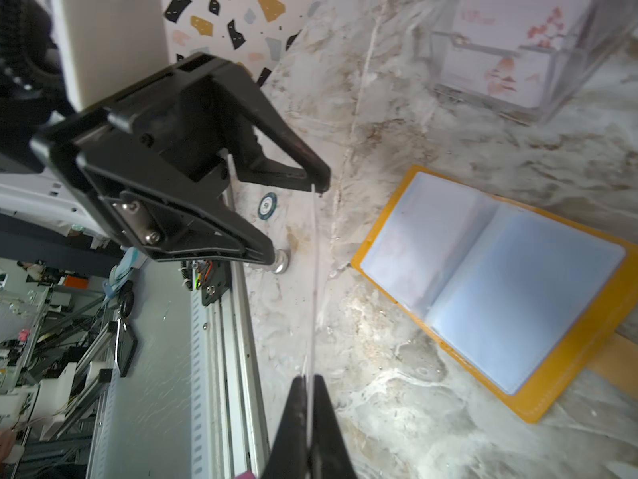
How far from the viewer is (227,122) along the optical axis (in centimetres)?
15.2

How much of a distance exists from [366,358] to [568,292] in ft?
0.456

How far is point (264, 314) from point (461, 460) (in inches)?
8.85

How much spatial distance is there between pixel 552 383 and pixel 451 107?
0.673ft

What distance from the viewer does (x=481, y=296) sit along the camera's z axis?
18.0 centimetres

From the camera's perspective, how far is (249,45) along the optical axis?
0.537 m

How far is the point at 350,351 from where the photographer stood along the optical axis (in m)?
0.239

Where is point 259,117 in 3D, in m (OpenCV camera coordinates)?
(-0.031, -0.058, 0.135)

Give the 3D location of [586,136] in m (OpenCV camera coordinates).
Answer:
(0.169, -0.061, 0.176)

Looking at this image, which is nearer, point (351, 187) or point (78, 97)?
point (78, 97)

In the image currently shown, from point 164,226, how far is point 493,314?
0.197 meters

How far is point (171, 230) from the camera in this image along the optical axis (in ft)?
0.440

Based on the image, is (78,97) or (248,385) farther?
(248,385)

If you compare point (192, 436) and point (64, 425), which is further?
point (64, 425)

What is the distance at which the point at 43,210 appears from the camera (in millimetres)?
312

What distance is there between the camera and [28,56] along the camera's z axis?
5.05 inches

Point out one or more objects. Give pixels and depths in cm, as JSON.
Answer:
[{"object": "holder", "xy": [552, 373], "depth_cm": 15.1}, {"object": "card", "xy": [314, 258], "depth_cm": 30.1}]

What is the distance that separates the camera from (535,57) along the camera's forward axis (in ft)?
0.591
